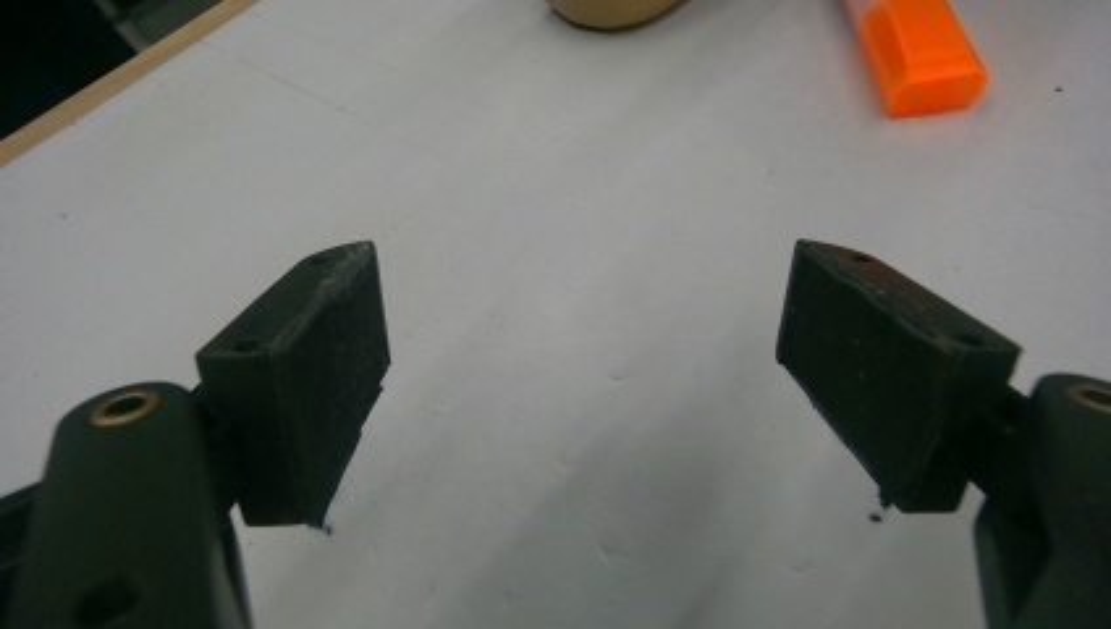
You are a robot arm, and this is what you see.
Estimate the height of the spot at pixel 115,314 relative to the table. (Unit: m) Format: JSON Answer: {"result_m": 0.000}
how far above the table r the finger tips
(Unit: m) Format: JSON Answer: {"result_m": 0.038}
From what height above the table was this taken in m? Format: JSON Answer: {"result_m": 0.122}
